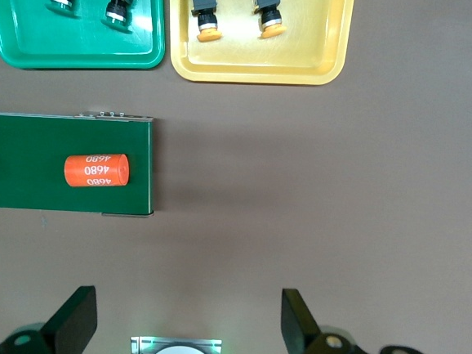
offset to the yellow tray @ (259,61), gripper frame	Right: 3.5 inches, up: 8.3 inches, forward: 14.4 inches.
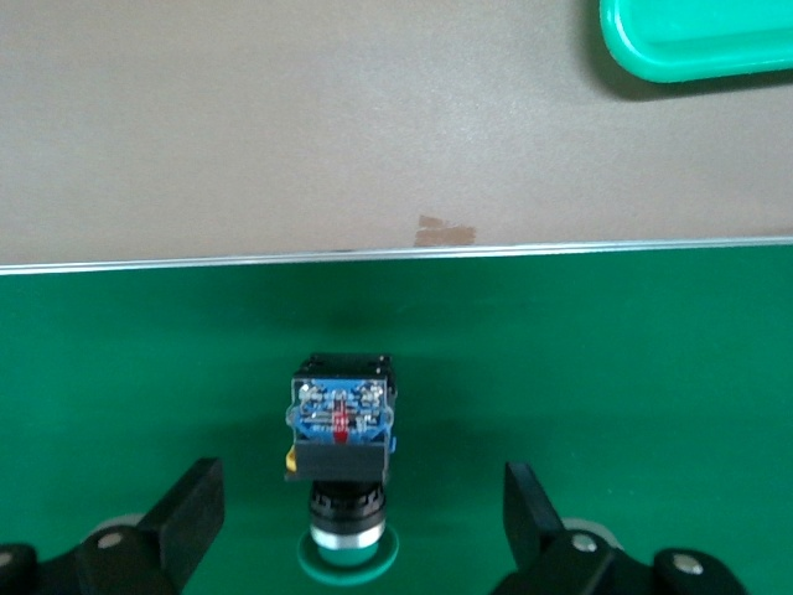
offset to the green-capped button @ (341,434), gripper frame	Left: 0.3 inches, up: 0.9 inches, back: 0.7 inches.
